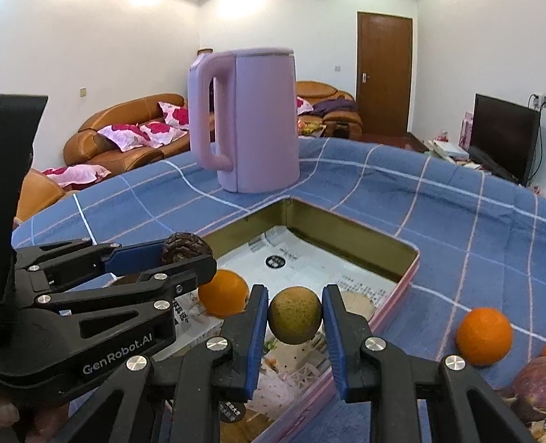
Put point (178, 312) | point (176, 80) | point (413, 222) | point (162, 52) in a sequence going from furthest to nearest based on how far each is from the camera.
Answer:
point (176, 80) → point (162, 52) → point (413, 222) → point (178, 312)

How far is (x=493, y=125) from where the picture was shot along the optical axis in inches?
48.22

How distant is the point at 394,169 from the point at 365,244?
0.182 m

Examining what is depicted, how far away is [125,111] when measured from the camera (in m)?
2.262

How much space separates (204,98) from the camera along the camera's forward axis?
0.976 feet

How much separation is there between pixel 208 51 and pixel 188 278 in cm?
472.9

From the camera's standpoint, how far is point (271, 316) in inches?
4.46

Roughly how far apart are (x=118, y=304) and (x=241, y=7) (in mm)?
4760

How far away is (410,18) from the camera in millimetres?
2829

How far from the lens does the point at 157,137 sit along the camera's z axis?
7.206 ft

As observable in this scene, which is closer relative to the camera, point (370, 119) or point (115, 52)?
point (115, 52)

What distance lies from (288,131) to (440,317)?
1.031ft

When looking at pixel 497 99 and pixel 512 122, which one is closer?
pixel 512 122

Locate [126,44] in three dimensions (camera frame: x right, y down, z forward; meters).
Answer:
(-1.788, -2.089, 2.313)

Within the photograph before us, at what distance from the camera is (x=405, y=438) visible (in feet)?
0.122

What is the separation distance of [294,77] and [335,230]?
25.1cm

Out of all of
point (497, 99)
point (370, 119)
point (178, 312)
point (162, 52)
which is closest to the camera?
point (178, 312)

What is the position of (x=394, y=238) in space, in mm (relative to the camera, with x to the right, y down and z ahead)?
(96, 14, 198)

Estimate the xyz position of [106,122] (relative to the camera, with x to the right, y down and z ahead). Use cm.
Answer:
(-157.4, -91.7, 203.9)

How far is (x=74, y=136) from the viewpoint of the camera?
1864 millimetres

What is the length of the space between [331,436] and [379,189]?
1.043ft

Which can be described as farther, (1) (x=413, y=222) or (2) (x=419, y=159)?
(2) (x=419, y=159)

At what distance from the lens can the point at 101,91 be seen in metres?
2.209
